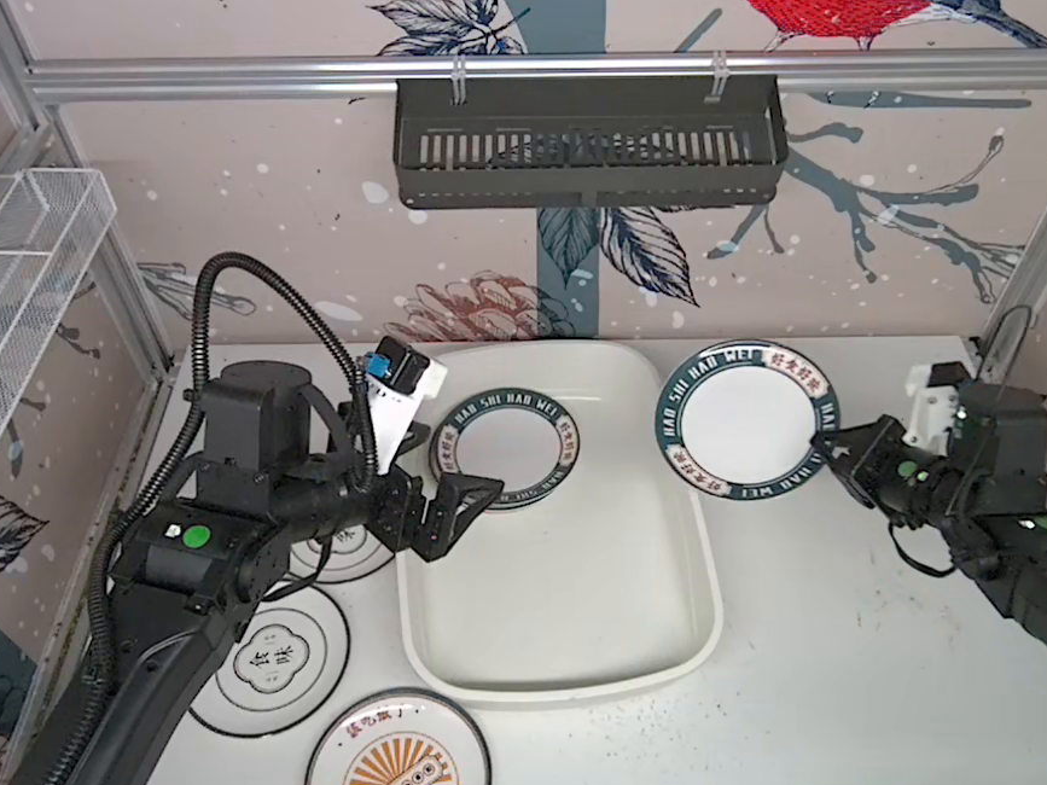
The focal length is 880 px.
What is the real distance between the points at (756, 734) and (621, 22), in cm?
76.1
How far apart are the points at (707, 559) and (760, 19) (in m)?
0.58
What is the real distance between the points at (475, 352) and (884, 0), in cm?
59.6
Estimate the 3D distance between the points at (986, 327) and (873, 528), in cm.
41.6
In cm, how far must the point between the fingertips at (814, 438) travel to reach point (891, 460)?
11.1
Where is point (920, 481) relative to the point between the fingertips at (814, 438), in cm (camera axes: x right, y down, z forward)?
4.5, 3.3, -13.3
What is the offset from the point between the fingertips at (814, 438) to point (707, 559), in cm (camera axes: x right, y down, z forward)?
-9.4, 12.7, 5.6
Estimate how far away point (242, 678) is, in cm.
93.0
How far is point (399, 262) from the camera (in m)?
1.17
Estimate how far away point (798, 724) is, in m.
0.90
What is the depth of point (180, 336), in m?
1.25
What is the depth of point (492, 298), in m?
1.22
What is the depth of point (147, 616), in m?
0.48
